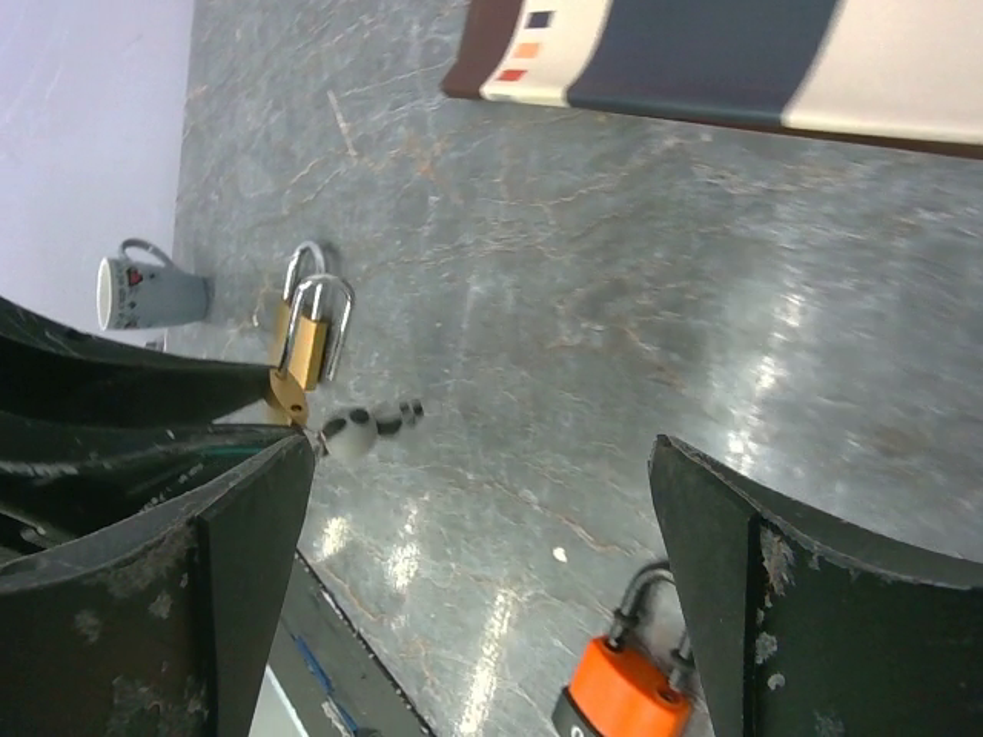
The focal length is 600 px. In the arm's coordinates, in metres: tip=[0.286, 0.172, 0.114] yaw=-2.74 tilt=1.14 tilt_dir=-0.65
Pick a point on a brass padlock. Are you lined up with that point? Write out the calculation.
Brass padlock: at (312, 360)
Where the gripper would land if lowered straight down: (690, 433)
Offset right in the image ≈ -0.275 m
Offset up in the image ≈ 0.042 m
Image right, in the arm's axes = (cos(yaw), sin(yaw)) = (cos(-2.74), sin(-2.74)) = (-0.920, -0.391)
Image up, in the arm's axes = (-sin(yaw), cos(yaw)) = (0.391, -0.920)
Move = offset right × image right + offset up × image up = -0.275 × (-0.920, -0.391) + 0.042 × (0.391, -0.920) = (0.269, 0.069) m
New position = tip + move = (0.286, 0.172) + (0.269, 0.069) = (0.555, 0.241) m
Length of the move = √(0.269² + 0.069²) = 0.278 m
Lined up (within 0.02 m)? 0.278 ≥ 0.02, so no
